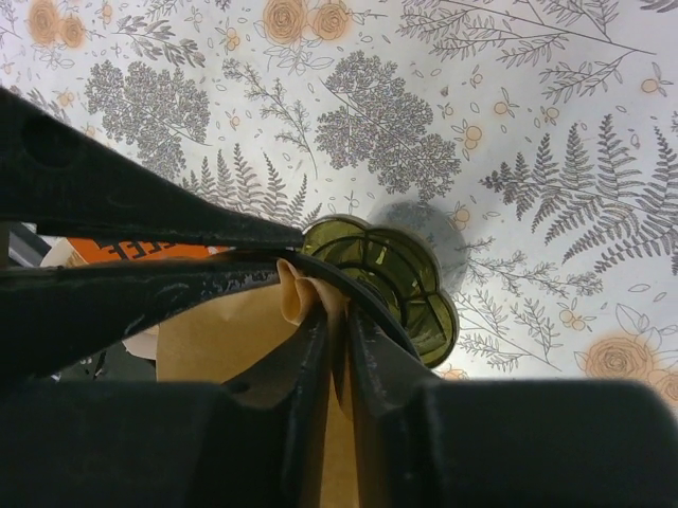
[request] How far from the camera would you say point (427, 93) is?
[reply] From where the picture was taken, point (427, 93) is about 30.7 centimetres away.
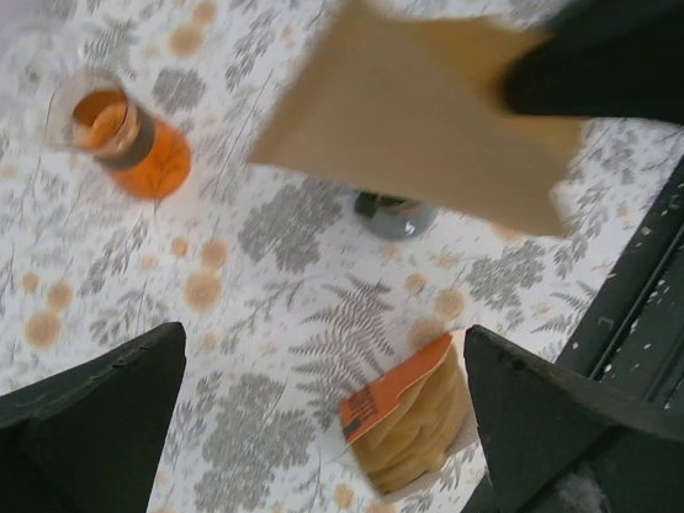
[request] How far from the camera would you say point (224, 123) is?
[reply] From where the picture was taken, point (224, 123) is about 53.0 centimetres away.
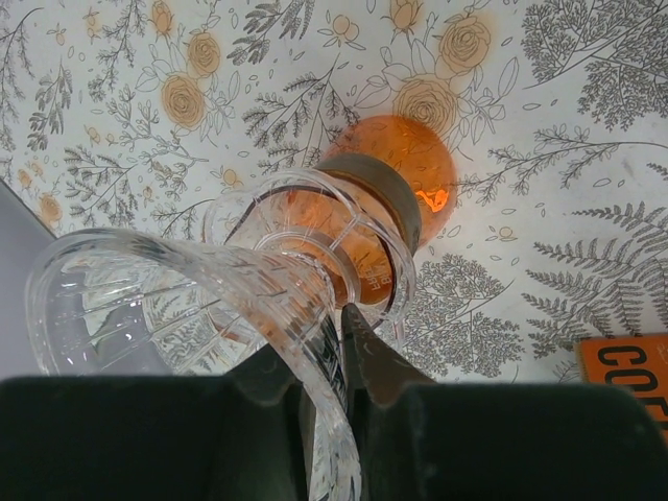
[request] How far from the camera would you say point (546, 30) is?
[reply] From where the picture was taken, point (546, 30) is about 21.0 centimetres away.
